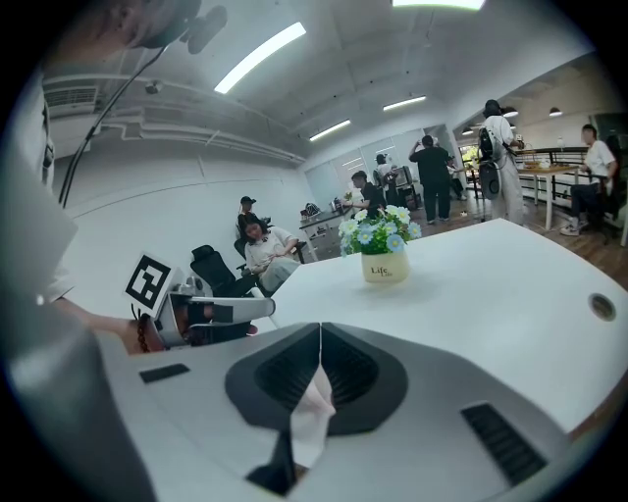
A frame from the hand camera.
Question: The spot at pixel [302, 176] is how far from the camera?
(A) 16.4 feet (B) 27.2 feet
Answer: A

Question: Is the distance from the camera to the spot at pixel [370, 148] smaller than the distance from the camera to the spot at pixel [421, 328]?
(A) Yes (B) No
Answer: B

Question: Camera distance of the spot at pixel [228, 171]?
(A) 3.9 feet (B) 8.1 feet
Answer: B

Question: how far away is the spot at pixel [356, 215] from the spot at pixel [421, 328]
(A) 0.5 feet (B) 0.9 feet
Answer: B

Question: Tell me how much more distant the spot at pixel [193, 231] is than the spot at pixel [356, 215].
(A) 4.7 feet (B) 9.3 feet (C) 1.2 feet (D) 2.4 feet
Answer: A

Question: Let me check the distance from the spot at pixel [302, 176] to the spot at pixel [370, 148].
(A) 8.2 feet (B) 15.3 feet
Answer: A

